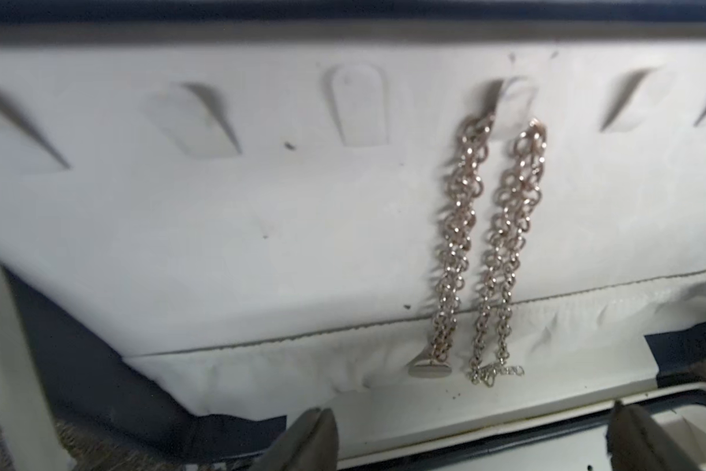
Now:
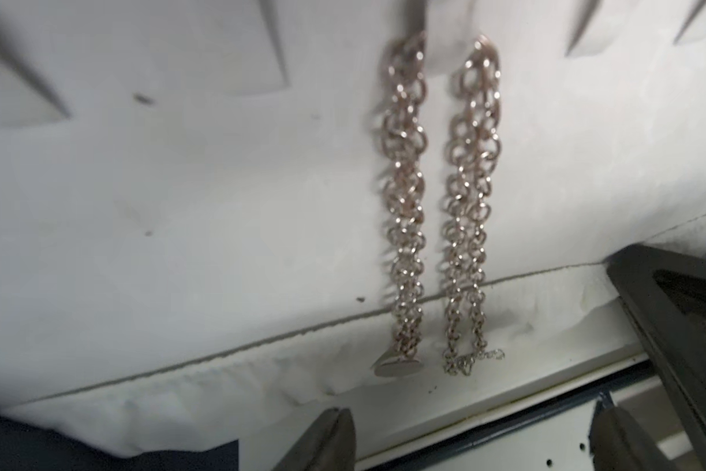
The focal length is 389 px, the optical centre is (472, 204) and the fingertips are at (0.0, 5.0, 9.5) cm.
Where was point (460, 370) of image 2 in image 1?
[483, 380]
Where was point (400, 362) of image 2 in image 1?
[431, 365]
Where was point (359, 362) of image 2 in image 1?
[397, 360]
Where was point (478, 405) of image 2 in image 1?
[496, 417]
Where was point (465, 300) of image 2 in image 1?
[493, 316]
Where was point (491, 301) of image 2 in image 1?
[516, 317]
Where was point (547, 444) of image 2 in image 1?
[557, 461]
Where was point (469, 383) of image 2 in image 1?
[490, 395]
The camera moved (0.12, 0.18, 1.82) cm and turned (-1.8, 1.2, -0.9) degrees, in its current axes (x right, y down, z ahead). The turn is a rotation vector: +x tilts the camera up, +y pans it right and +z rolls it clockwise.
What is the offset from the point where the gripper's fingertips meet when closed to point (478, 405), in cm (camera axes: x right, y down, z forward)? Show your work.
In image 1: (496, 417)
Lens distortion: small
Corrected for the turn = (496, 417) rotated by (1.8, -1.2, 0.9) degrees = (484, 401)
Disparity in x = 484 - 478 = 6 px, too small to triangulate
Depth by eye ≈ 15.2 cm
Right of the camera ≈ 0.3 cm
Down from the camera ≈ 7.4 cm
Offset = (right, down, depth) - fingertips = (0.3, 7.4, 15.2) - (0.0, 5.0, 9.5) = (0.3, 2.4, 5.7) cm
Between the fingers? no
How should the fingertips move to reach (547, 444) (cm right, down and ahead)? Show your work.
In image 1: (557, 461)
Lens distortion: small
Corrected for the turn = (557, 461) rotated by (1.8, -1.2, 0.9) degrees = (543, 444)
Disparity in x = 543 - 547 = -4 px, too small to triangulate
Depth by eye ≈ 14.8 cm
Right of the camera ≈ 2.9 cm
Down from the camera ≈ 8.6 cm
Offset = (right, down, depth) - fingertips = (2.9, 8.6, 14.8) - (0.0, 5.0, 9.5) = (2.9, 3.6, 5.3) cm
Between the fingers? no
